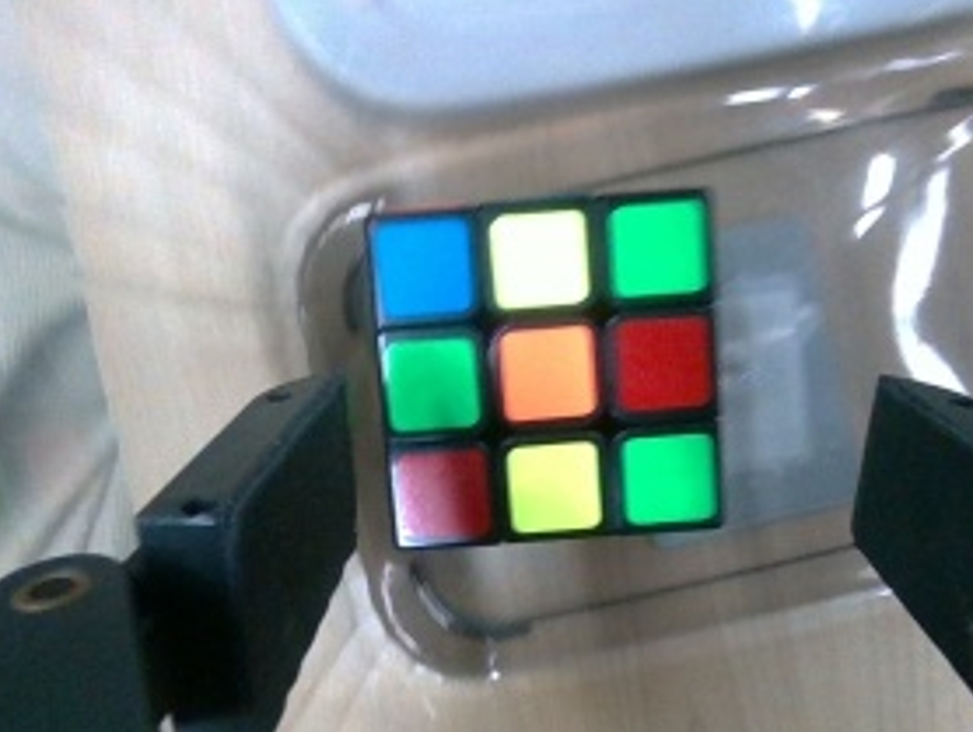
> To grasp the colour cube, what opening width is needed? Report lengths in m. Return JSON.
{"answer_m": 0.054}
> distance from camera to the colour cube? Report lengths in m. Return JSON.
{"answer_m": 0.123}
